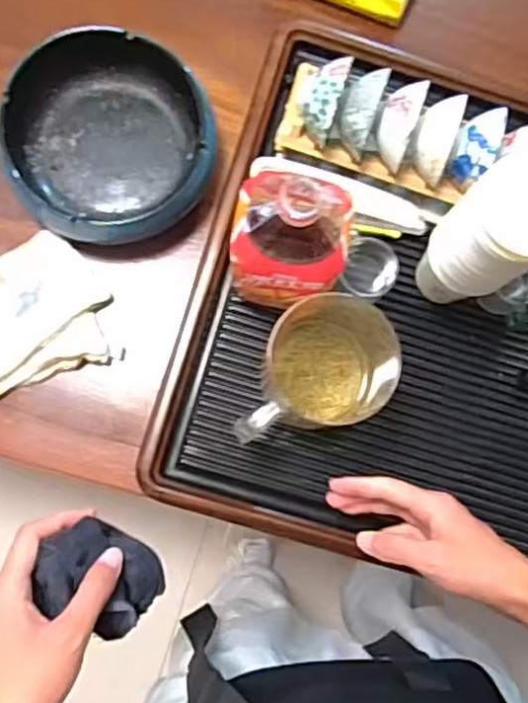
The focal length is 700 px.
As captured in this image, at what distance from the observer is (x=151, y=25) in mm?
780

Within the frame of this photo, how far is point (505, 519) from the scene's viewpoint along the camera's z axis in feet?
2.23

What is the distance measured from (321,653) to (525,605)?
8.01 inches

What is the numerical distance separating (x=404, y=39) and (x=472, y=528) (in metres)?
0.59

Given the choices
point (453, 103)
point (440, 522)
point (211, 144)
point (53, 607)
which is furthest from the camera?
point (211, 144)

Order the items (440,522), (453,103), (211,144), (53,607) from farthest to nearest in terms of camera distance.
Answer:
(211,144), (453,103), (440,522), (53,607)

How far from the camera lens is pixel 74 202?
69.7 cm

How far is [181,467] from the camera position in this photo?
2.168 ft

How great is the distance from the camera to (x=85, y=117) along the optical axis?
2.363 ft

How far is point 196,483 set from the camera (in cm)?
66.0

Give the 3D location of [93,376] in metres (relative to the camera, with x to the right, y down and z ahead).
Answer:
(-0.170, 0.025, 0.707)

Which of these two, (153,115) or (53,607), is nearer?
(53,607)

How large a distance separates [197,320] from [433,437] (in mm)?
256

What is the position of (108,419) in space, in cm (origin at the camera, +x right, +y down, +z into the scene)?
(-15.4, 6.7, 70.0)

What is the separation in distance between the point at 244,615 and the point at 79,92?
554 millimetres

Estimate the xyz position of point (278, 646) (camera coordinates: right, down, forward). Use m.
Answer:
(0.013, 0.254, 0.599)

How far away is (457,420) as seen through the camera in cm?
68.3

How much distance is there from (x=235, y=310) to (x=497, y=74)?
16.83 inches

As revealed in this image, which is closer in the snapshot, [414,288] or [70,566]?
[70,566]

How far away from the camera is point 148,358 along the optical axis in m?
0.72

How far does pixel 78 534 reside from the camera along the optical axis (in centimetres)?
45.1

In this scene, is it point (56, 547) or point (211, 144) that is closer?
point (56, 547)

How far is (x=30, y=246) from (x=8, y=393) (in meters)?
0.14
